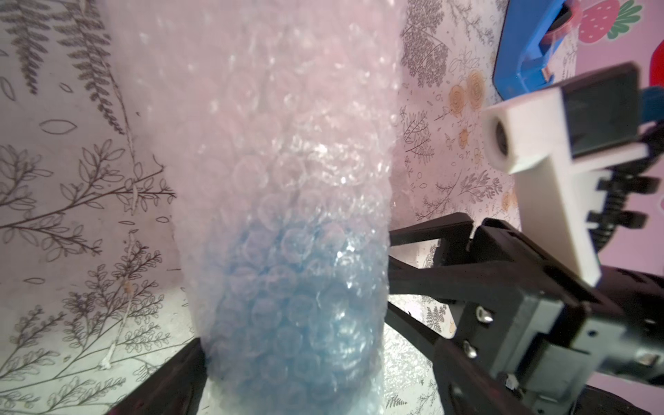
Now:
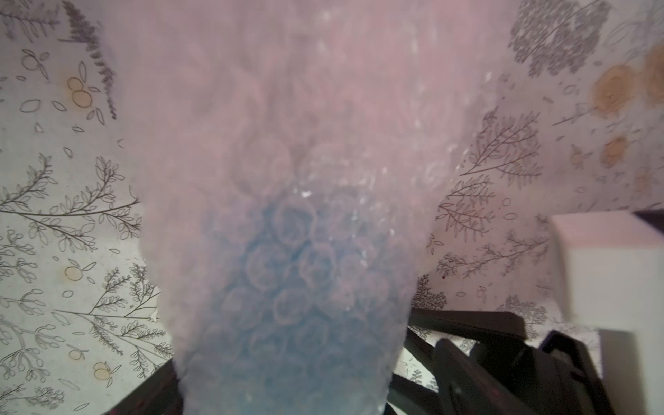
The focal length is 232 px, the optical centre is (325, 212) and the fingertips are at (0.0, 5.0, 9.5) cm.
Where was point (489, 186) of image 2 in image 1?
[409, 164]
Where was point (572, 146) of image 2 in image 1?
[445, 134]
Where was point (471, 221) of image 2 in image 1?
[403, 191]
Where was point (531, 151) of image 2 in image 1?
[426, 138]
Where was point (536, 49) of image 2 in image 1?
[419, 69]
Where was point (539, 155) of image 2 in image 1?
[431, 140]
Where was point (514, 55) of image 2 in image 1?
[409, 71]
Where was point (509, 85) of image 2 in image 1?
[409, 91]
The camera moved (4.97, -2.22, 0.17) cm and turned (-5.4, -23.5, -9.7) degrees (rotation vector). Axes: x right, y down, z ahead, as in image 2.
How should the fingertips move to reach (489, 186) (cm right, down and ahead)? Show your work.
Match in image 1: (409, 164)
Lens distortion: small
Corrected for the turn = (409, 164) rotated by (5.4, 23.5, 9.7) degrees = (562, 152)
Shift in x = 562 - 489 = 73 px
Pixels from centre = 562 - 325 = 237 px
Depth = (focal length · move right - pixels from centre · move ahead) / shift = (232 · 4.97 - 237 · 0.17) / 73 = (1153.04 - 40.29) / 73 = 1112.75 / 73 = 15.2 cm
Right of the camera = (x - centre x) · depth / focal length = (489 - 325) · 15.2 / 232 = 10.7 cm
Down from the camera = (y - centre y) · depth / focal length = (186 - 212) · 15.2 / 232 = -1.7 cm
From the fingertips = (right, down, depth) - fingertips = (10.7, -1.7, 15.2) - (0.0, 5.0, 9.5) = (10.7, -6.7, 5.7) cm
Would the fingertips close on that exact spot? no
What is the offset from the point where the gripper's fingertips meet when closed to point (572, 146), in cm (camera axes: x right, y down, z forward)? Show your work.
Match in image 1: (445, 134)
Lens distortion: small
Corrected for the turn = (445, 134) rotated by (5.4, 23.5, 9.7) degrees = (644, 111)
Shift in x = 644 - 572 = 72 px
Pixels from centre = 644 - 325 = 319 px
Depth = (focal length · move right - pixels from centre · move ahead) / shift = (232 · 4.97 - 319 · 0.17) / 72 = (1153.04 - 54.23) / 72 = 1098.81 / 72 = 15.3 cm
Right of the camera ≈ 16.3 cm
Down from the camera ≈ -4.2 cm
From the fingertips = (right, down, depth) - fingertips = (16.3, -4.2, 15.3) - (0.0, 5.0, 9.5) = (16.3, -9.2, 5.8) cm
Would the fingertips close on that exact spot? no
